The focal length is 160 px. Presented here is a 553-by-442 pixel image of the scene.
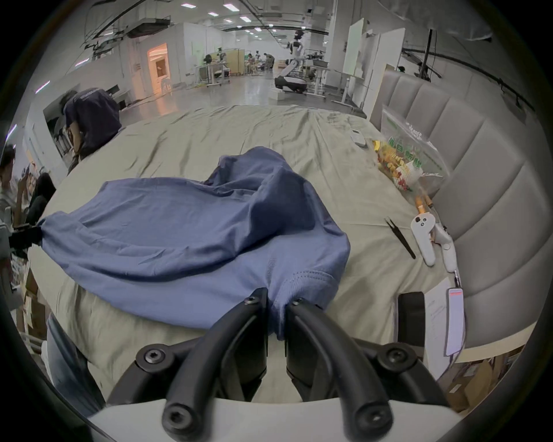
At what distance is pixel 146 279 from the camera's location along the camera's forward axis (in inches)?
7.98

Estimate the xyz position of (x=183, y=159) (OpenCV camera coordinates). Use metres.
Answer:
(-0.277, -0.182, 0.409)

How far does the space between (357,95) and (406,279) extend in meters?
3.90

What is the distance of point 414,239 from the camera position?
297 mm

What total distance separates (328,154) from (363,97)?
322.1 cm

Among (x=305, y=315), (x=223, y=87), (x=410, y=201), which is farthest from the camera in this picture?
(x=223, y=87)

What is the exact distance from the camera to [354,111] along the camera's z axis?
2488 millimetres

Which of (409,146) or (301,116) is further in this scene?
(301,116)

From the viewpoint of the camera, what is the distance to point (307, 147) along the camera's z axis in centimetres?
46.6

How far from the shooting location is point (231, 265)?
227mm

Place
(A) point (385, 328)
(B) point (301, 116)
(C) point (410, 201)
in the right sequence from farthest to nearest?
1. (B) point (301, 116)
2. (C) point (410, 201)
3. (A) point (385, 328)

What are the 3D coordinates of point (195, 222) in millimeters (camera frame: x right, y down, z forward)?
(-151, 2, 281)

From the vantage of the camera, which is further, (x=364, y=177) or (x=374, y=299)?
(x=364, y=177)

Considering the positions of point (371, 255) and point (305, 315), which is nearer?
point (305, 315)

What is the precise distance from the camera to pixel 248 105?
725mm

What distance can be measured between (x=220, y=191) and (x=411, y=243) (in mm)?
439

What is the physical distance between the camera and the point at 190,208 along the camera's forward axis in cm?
29.7

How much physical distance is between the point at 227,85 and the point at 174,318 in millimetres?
5317

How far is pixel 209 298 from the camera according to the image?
0.635ft

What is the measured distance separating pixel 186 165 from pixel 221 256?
0.31 m

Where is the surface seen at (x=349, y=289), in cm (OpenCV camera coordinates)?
(11.9, 11.2, 23.7)

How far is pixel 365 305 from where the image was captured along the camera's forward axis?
219 mm

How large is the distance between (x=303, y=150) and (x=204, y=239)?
0.37m
